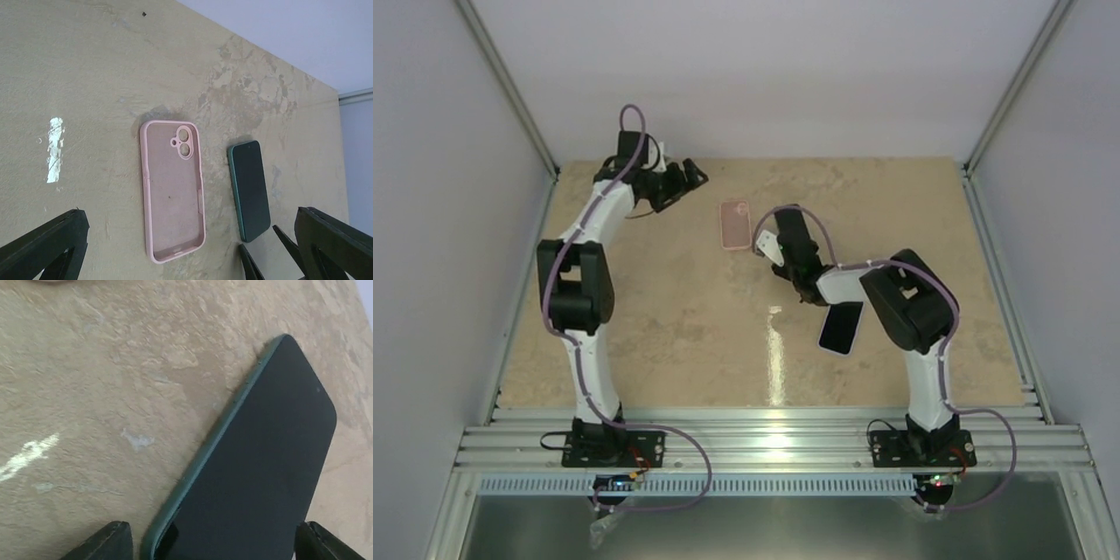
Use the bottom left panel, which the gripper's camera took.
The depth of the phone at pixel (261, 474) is 13.8 cm.
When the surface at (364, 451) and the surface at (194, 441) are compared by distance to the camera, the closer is the surface at (194, 441).
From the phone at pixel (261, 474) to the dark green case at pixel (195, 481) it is 3.9 cm.
